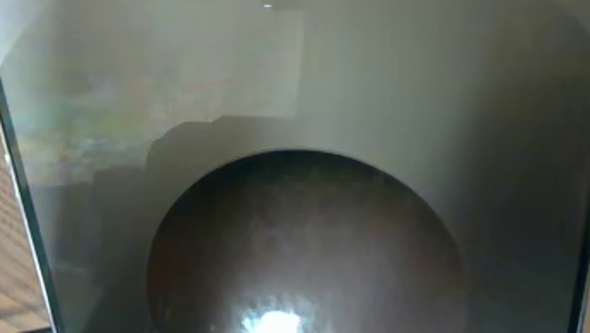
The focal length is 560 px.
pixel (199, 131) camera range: 7.6 cm
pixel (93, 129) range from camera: 7.8 cm
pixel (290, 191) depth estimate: 7.7 cm
